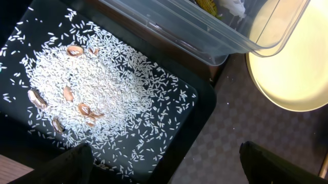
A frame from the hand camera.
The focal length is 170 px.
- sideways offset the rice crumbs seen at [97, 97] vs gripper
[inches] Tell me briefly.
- Close to 3.5 inches to the left.
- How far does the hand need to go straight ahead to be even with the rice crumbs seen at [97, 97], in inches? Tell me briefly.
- 5.0 inches from the fingertips.
